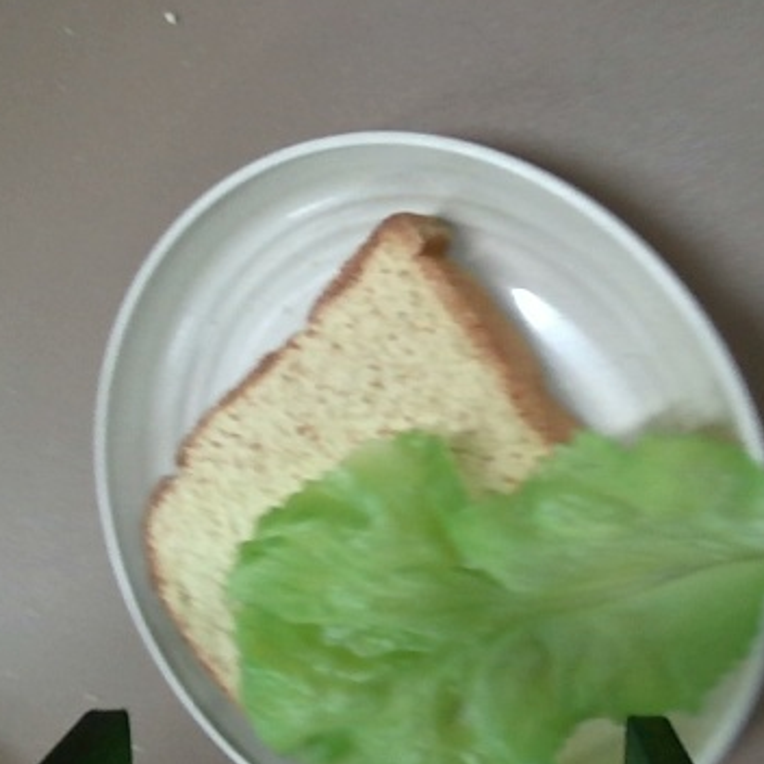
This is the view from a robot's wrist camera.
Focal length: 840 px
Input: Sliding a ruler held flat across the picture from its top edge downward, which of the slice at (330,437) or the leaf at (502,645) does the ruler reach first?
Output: the slice
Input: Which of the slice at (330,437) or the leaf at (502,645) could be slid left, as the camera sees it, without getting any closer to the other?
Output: the slice
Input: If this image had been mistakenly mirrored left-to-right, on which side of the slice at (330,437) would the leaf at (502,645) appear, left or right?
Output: left
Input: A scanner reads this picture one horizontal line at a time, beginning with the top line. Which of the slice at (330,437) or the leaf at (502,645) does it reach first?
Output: the slice
